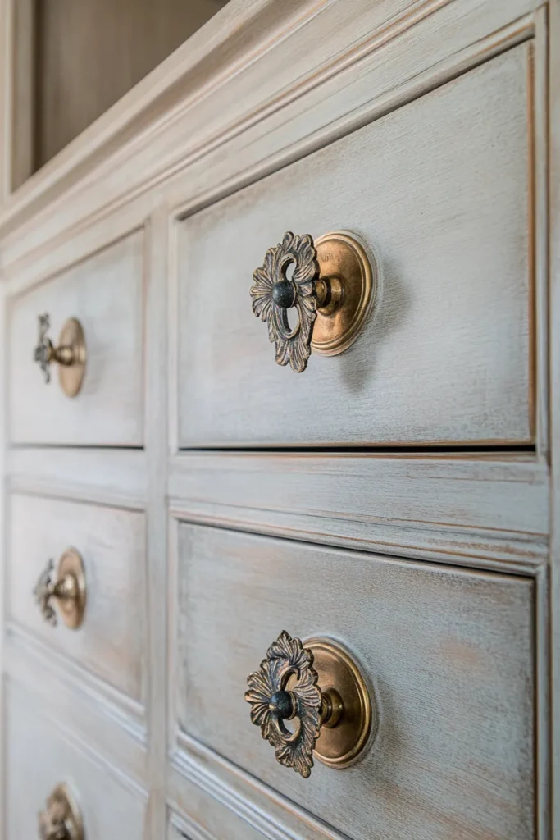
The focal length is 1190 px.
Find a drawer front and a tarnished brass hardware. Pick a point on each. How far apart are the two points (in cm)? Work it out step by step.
Drawer front: pixel (422, 296), depth ≈ 36.8 cm
Tarnished brass hardware: pixel (311, 703), depth ≈ 38.6 cm
Difference in the image plane ≈ 13.5 cm
Depth difference = 38.6 - 36.8 = 1.8 cm
Straight-line distance = √(difference in the image plane² + depth difference²) = √(13.5² + 1.8²) = 13.6 cm
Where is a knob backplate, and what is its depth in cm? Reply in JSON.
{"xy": [352, 701], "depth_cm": 39.2}
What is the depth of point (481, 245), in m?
0.35
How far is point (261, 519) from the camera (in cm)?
43.7
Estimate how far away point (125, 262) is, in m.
0.55
